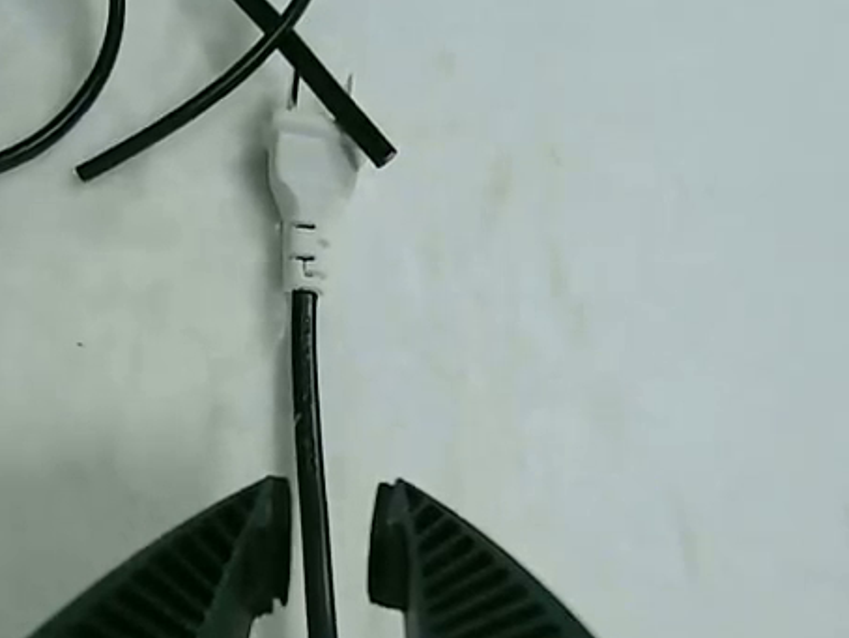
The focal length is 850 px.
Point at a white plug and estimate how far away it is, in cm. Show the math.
Location: (311, 156)
Endpoints: (314, 107), (314, 290)
Size in pixels = 290 - 107 = 183 px
True size: about 4.0 cm
Depth = focal length * true size / size in pixels = 850 * 4.0 / 183 = 18.6 cm
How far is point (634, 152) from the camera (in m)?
0.22
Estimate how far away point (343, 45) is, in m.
0.20
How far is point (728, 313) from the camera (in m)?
0.21
